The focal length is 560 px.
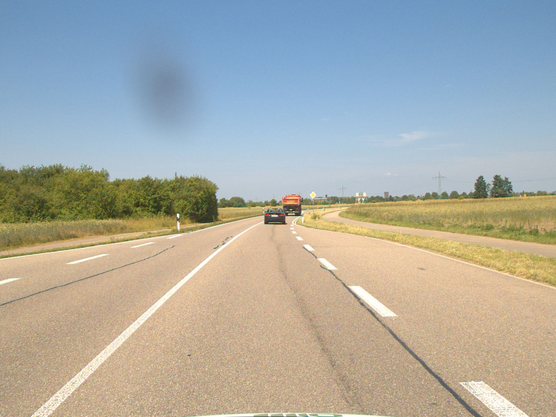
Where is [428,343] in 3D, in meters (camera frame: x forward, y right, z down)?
(6.44, 1.71, 1.46)

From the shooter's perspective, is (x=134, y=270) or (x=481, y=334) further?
(x=134, y=270)

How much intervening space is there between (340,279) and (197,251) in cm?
777

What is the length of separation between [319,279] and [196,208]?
5888 cm

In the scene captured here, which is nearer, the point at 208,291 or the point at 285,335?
the point at 285,335

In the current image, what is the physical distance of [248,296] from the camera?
31.4 ft

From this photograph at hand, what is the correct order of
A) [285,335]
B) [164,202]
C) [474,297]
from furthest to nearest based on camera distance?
[164,202] → [474,297] → [285,335]

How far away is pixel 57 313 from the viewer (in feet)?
26.2

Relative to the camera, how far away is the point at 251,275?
1248 centimetres

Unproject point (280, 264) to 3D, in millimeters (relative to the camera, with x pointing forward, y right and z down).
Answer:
(15016, 72, 1422)

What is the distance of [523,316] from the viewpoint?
317 inches

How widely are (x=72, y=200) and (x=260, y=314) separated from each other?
2046 inches

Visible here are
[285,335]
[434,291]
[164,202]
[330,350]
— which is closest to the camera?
[330,350]

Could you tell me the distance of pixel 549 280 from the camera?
38.9 feet

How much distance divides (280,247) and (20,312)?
13.5 m

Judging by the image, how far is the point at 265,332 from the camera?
6.87 metres

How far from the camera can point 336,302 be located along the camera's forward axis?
9104 mm

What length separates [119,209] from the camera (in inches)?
2231

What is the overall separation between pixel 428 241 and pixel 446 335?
1867 centimetres

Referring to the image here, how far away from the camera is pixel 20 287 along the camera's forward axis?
1034 centimetres

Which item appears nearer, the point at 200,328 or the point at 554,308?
the point at 200,328

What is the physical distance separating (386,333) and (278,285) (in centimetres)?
428

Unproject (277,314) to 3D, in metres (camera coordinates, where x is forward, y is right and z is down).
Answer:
(8.04, -0.01, 1.44)
